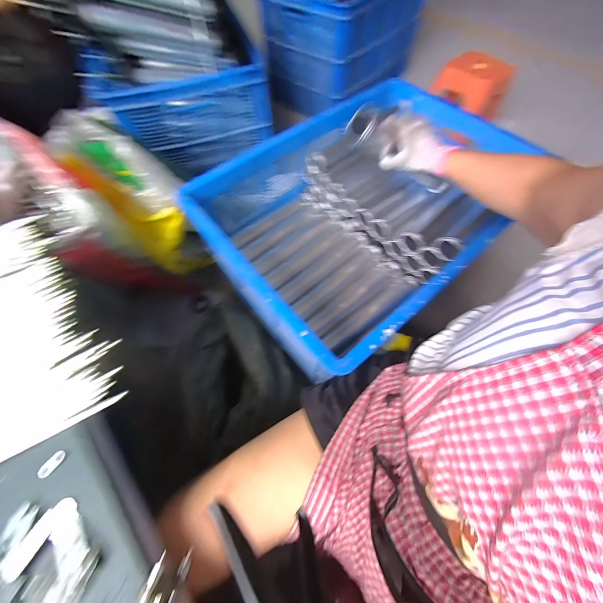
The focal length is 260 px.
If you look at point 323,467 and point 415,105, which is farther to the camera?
point 415,105

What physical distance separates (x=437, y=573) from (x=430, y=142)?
0.671 meters

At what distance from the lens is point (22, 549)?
10.36 inches

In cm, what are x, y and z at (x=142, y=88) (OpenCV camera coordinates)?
(-54.8, -73.4, 88.6)

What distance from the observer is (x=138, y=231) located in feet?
2.381

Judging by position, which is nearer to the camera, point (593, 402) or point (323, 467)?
point (593, 402)

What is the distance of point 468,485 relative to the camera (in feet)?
0.684

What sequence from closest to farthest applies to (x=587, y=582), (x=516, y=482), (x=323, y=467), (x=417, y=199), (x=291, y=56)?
(x=587, y=582) → (x=516, y=482) → (x=323, y=467) → (x=417, y=199) → (x=291, y=56)

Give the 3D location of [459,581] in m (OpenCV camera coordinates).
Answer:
(0.166, 0.294, 0.269)

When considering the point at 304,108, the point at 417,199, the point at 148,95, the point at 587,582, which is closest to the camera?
the point at 587,582

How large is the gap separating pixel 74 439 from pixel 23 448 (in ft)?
0.172

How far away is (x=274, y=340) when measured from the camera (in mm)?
770

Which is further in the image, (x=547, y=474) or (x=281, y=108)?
(x=281, y=108)

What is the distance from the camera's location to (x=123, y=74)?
85.4cm

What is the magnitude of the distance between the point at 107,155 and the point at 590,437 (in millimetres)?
938

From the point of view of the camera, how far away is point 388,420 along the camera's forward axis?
36.9 cm

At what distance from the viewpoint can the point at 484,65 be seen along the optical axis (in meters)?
1.203

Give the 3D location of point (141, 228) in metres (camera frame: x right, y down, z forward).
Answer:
(-0.454, -0.207, 0.728)

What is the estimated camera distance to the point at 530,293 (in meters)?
0.207

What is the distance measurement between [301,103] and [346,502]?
2.179 m

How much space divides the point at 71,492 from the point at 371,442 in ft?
1.202

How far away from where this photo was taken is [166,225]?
75.2cm

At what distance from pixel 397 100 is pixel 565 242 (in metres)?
0.903
